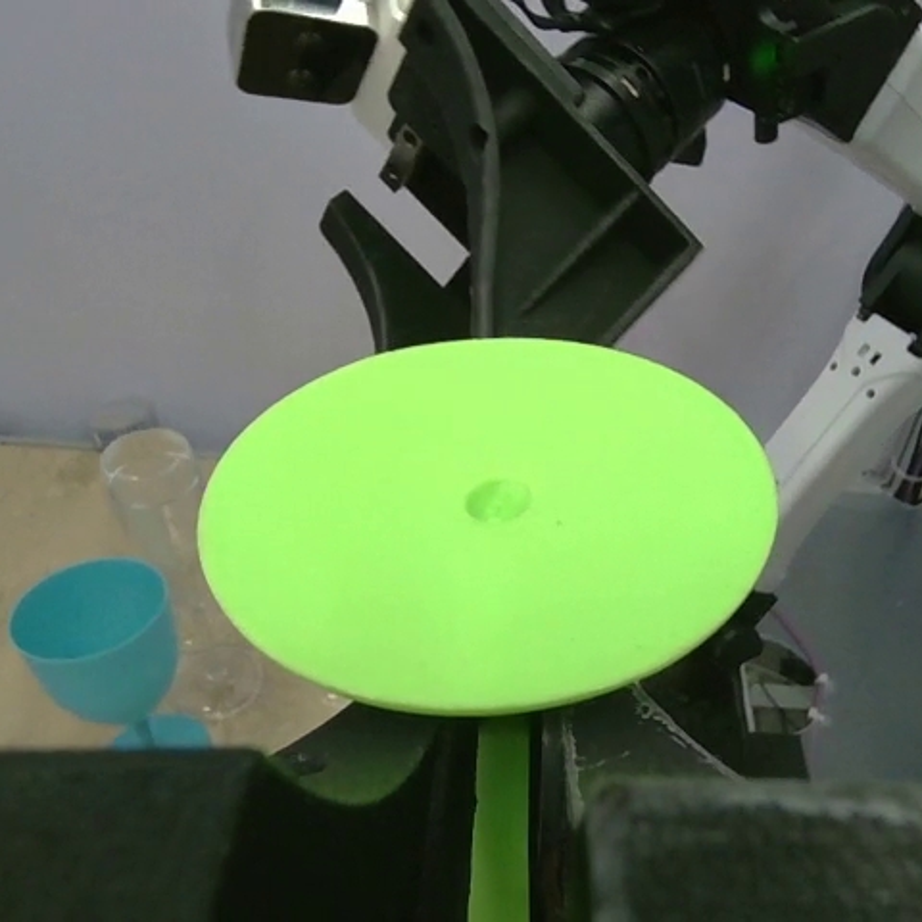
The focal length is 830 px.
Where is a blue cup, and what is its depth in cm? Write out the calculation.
Position in the image: (95, 625)
Opposite edges: (94, 561), (94, 721)
Apparent span = 721 - 561 = 160 px
Actual span ~ 9.7 cm
Distance from the camera = focal length * actual span / apparent span = 830 * 9.7 / 160 = 50.3 cm
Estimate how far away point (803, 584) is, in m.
0.773
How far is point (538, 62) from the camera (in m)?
0.220
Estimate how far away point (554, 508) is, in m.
0.108
